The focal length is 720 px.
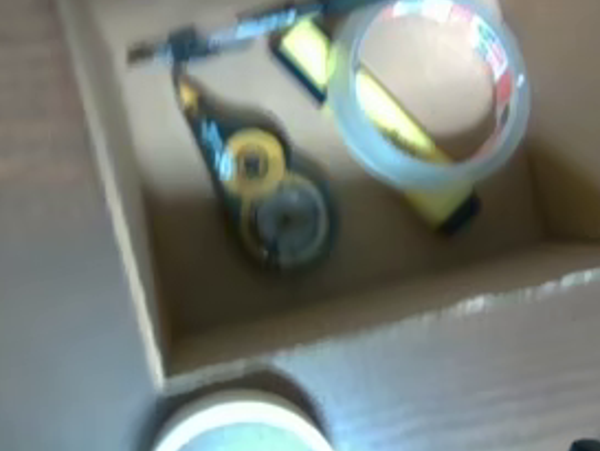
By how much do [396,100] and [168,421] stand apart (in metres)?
0.180

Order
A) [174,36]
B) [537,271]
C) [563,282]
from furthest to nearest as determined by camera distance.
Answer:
[174,36], [537,271], [563,282]

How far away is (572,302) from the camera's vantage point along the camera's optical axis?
350 millimetres

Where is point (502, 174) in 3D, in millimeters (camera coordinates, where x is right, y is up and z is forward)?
(95, 24, 341)

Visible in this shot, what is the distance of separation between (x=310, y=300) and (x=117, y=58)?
0.138 m

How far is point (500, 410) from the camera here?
34.5 cm

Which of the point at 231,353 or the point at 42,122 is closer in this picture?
the point at 231,353

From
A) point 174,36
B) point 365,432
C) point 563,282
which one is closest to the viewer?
point 563,282

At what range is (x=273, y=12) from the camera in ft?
0.986

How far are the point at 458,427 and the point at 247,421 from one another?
3.96 inches

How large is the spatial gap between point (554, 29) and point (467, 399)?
171 mm

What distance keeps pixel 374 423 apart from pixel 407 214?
0.099 m

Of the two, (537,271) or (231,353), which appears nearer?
(231,353)

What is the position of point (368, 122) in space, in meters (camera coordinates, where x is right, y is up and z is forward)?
(0.028, 0.043, 0.300)

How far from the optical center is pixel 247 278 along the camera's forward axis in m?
0.323

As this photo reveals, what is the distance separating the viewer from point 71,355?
31.4cm

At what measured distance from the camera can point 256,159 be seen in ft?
1.026

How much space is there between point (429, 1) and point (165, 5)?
0.119 m

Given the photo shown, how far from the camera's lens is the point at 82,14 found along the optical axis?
0.770 feet

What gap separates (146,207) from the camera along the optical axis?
0.314 meters

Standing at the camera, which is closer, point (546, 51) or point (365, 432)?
point (546, 51)

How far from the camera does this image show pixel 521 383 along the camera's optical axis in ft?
1.138

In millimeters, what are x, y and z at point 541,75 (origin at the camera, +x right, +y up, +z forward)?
(106, 66, 320)
